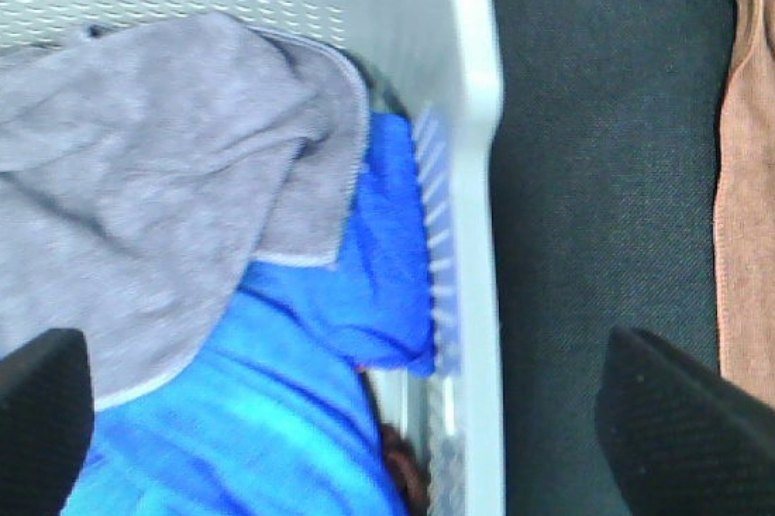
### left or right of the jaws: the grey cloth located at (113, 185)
left

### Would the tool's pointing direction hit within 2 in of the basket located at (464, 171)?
yep

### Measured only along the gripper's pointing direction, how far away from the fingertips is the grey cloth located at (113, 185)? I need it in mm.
roughly 221 mm

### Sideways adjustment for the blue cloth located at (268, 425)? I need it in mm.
left: 34 mm

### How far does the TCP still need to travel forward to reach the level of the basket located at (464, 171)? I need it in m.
roughly 0.114 m

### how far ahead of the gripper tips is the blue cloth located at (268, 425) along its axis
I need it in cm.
roughly 15.8 cm

